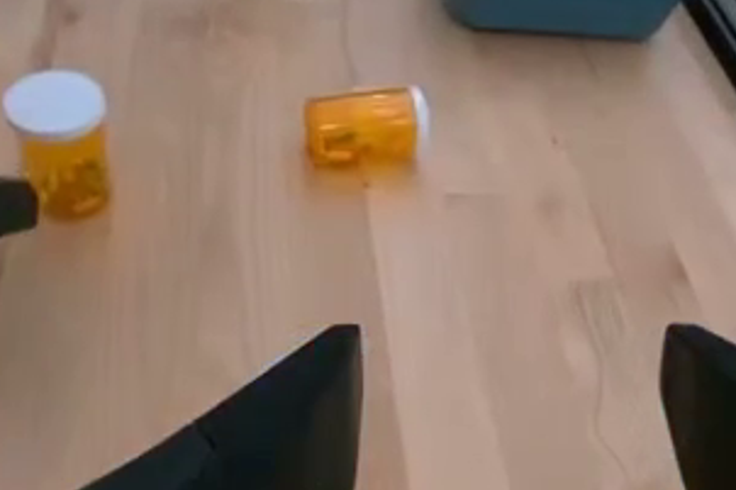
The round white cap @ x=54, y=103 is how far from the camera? 15 inches
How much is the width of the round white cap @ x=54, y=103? 2 inches
